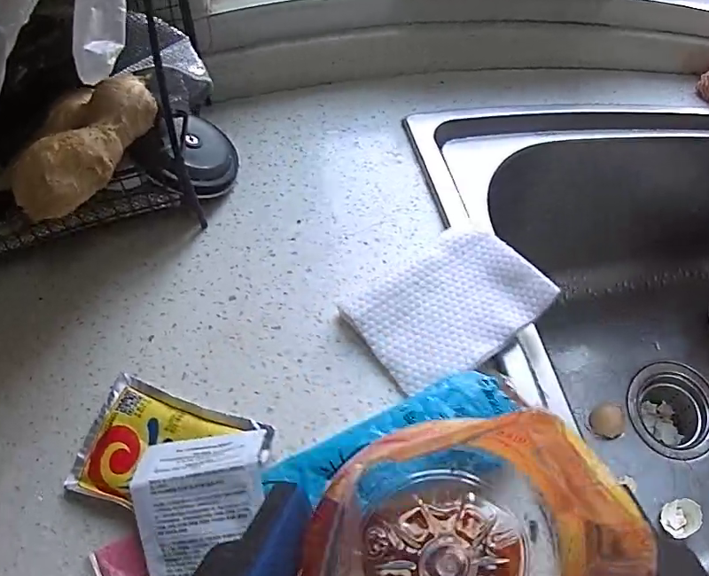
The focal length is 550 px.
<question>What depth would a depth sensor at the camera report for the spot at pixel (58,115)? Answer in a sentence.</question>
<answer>The estimated depth of the spot at pixel (58,115) from the camera is 0.275 metres.</answer>
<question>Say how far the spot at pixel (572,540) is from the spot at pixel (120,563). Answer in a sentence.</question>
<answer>The estimated distance from the spot at pixel (120,563) to the spot at pixel (572,540) is 0.224 metres.</answer>
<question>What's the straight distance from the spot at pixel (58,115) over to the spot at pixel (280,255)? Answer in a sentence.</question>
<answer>The distance separating the spot at pixel (58,115) and the spot at pixel (280,255) is roughly 0.165 metres.</answer>
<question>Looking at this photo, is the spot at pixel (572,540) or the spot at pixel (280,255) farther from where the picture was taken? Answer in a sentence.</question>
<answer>Of the spot at pixel (572,540) and the spot at pixel (280,255), the camera is farther from the spot at pixel (280,255).</answer>
